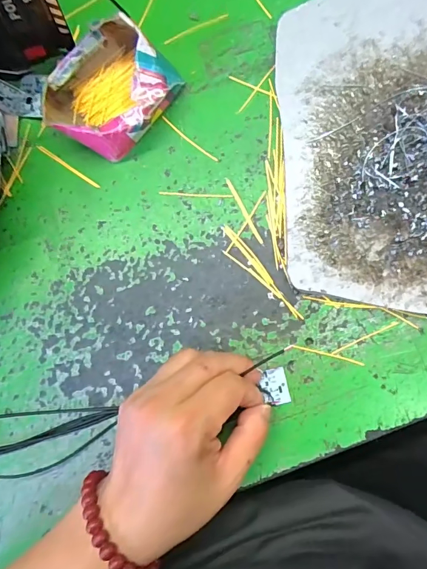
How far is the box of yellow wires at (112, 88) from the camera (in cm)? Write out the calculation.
Edge pixels: (133, 21), (46, 125)
Real size ≈ 9.3 cm
Apparent size = √((133 - 46)² + (125 - 21)²) = 136 px
Focal length ≈ 400 px
Depth = focal length · real size / apparent size = 400 · 9.3 / 136 = 27.4 cm
